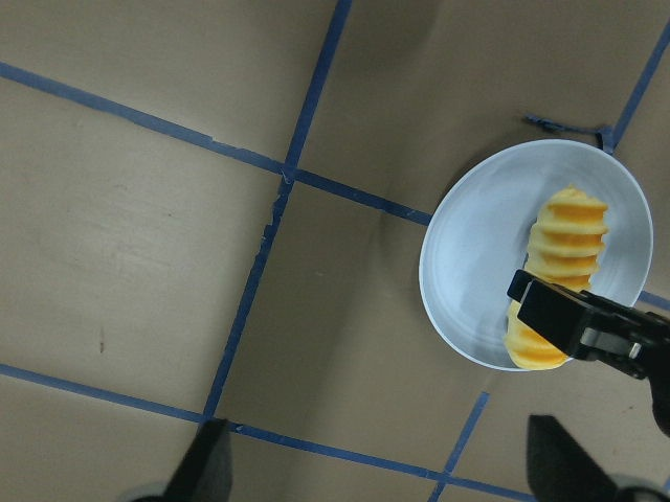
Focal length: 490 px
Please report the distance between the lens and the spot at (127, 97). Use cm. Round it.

36 centimetres

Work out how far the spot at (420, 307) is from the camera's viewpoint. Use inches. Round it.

17 inches

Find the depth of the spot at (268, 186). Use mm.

385 millimetres

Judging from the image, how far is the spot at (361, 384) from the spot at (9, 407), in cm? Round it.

31 centimetres

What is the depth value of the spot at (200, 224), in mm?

389 millimetres

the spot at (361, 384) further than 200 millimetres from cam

Yep

